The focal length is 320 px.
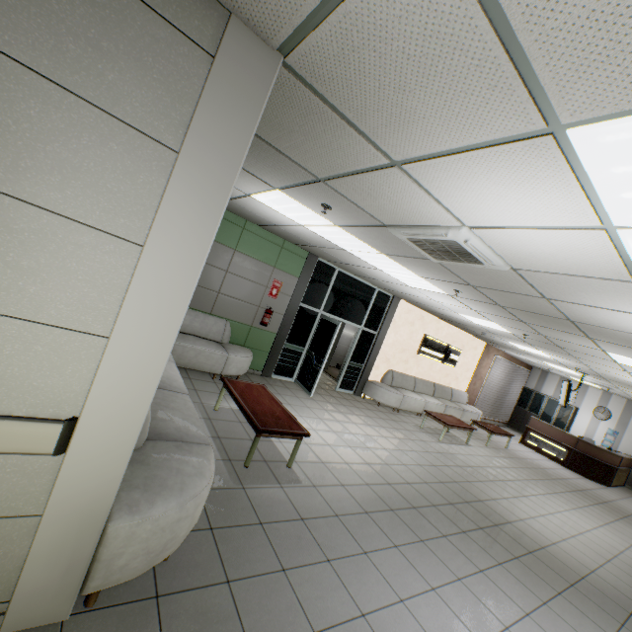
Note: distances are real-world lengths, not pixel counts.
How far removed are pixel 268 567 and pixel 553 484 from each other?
9.47 m

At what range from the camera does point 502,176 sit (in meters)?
1.91

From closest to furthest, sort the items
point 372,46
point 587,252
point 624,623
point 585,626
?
1. point 372,46
2. point 587,252
3. point 585,626
4. point 624,623

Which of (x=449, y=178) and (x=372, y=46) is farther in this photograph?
(x=449, y=178)

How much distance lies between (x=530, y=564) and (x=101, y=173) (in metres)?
6.17

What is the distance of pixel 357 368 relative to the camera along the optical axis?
9.69 metres

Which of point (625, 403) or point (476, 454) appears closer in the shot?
point (476, 454)

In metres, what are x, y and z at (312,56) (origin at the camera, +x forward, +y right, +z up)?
(1.57, -0.02, 1.28)

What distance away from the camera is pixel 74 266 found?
144 centimetres

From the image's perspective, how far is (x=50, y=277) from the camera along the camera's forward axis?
1404 mm

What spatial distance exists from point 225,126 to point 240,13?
1.59 ft

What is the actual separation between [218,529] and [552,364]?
12.7 meters

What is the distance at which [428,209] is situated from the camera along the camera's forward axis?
277 cm

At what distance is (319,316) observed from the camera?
27.6 ft

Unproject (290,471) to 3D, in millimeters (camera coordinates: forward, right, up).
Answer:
(4148, -331, -2042)

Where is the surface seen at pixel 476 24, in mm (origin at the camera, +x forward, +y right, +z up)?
(1120, 569, 1034)

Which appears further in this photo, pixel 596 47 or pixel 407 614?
pixel 407 614

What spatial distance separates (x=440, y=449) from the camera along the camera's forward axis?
769 centimetres

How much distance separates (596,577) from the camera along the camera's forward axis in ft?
15.0

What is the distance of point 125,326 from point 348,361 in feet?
26.6

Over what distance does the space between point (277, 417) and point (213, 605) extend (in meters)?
2.27

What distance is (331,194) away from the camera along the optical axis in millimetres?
3311

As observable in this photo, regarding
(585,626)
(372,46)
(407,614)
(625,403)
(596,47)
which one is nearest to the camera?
(596,47)
